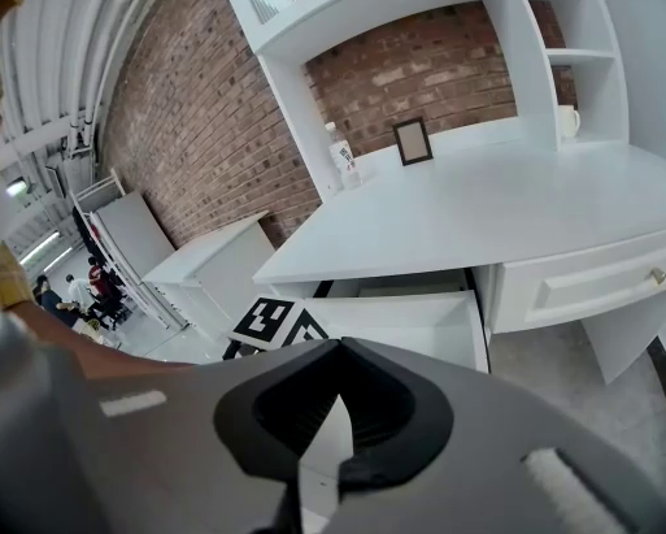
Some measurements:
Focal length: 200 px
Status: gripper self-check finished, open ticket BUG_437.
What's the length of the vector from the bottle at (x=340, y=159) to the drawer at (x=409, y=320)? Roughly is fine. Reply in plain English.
Best guess: 492 millimetres.
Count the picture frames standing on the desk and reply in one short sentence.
There is one picture frame on the desk.
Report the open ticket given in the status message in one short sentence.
The open ticket is BUG_437.
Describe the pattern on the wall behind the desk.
The wall has a reddish-brown brick pattern with rows of bricks separated by lighter mortar lines.
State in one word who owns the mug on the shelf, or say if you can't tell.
Unknown
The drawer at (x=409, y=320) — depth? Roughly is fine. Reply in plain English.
Maybe 365 millimetres.
